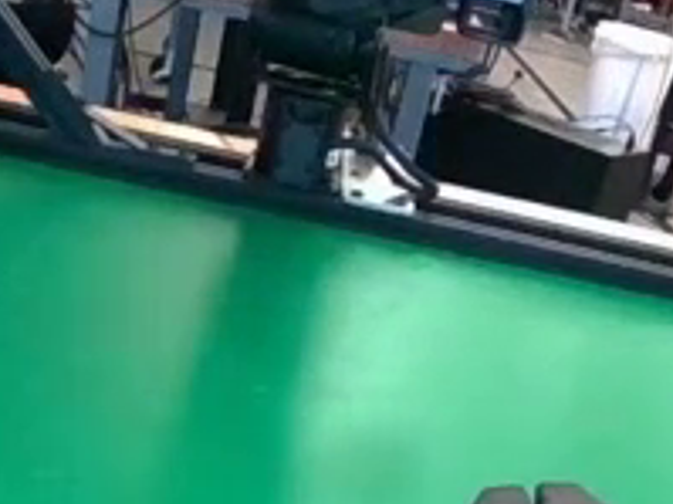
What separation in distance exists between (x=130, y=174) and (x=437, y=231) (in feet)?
0.683

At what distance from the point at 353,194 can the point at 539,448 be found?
0.990 feet

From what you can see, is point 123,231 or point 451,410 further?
point 123,231

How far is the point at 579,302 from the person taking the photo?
701 millimetres

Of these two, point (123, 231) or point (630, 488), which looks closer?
point (630, 488)

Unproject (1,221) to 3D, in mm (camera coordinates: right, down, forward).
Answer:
(-184, -15, 622)

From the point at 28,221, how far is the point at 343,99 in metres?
0.224

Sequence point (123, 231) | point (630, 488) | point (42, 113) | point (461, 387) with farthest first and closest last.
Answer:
point (42, 113) → point (123, 231) → point (461, 387) → point (630, 488)

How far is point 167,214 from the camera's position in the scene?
693 millimetres

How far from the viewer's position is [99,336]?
0.509 m

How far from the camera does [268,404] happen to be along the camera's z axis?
1.582 ft

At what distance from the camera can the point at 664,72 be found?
418.3 centimetres

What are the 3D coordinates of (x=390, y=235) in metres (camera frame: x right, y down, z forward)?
(0.038, -0.010, 0.746)

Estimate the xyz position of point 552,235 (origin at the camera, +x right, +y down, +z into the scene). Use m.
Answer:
(0.161, -0.012, 0.806)

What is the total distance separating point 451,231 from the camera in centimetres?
74.8

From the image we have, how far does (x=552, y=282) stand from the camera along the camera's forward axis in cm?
72.6

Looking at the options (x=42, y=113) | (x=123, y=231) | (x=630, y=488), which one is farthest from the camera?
(x=42, y=113)

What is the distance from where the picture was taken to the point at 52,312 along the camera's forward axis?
526mm

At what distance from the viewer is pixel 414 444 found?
0.475 meters

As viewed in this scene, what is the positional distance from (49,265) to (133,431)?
0.170 meters

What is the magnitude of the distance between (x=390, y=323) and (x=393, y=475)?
16.5 centimetres

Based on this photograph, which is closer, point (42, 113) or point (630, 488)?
point (630, 488)

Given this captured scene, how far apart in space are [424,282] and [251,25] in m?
0.204
